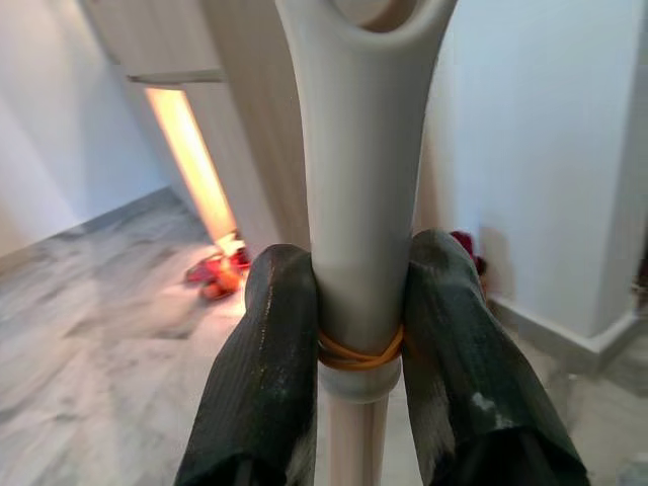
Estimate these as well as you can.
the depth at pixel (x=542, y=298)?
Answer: 944 mm, roughly.
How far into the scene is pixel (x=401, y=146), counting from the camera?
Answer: Estimated at 68 mm.
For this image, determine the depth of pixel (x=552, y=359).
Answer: Approximately 963 mm.
